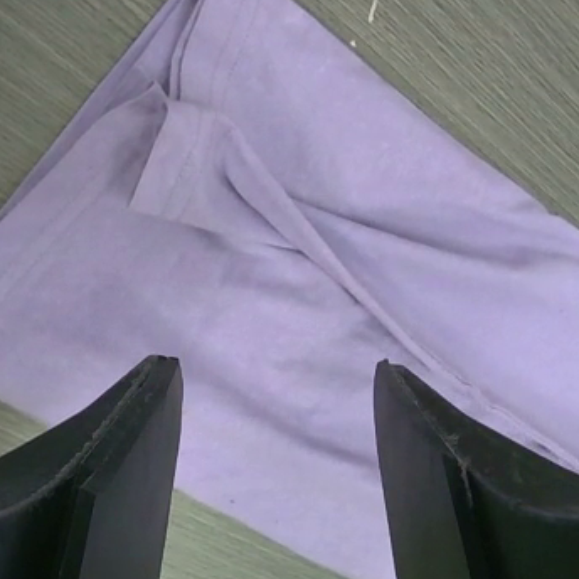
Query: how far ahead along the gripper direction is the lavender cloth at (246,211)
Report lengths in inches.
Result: About 4.7in.
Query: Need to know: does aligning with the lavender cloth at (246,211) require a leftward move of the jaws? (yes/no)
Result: Yes.
